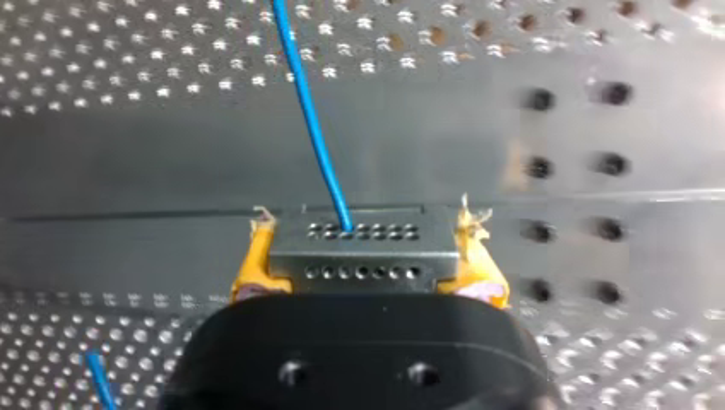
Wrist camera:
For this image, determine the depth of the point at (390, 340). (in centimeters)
From the lens, the point at (390, 340) is about 7.7 centimeters away.
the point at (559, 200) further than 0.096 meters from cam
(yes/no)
yes
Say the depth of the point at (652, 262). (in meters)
The point at (652, 262) sits 0.233 meters from the camera.
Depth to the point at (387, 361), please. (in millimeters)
The distance from the camera to the point at (387, 361) is 74 millimeters.
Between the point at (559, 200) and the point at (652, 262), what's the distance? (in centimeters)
Measured point to point, the point at (559, 200) and the point at (652, 262) are 4.9 centimeters apart.
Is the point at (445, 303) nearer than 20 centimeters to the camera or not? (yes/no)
yes
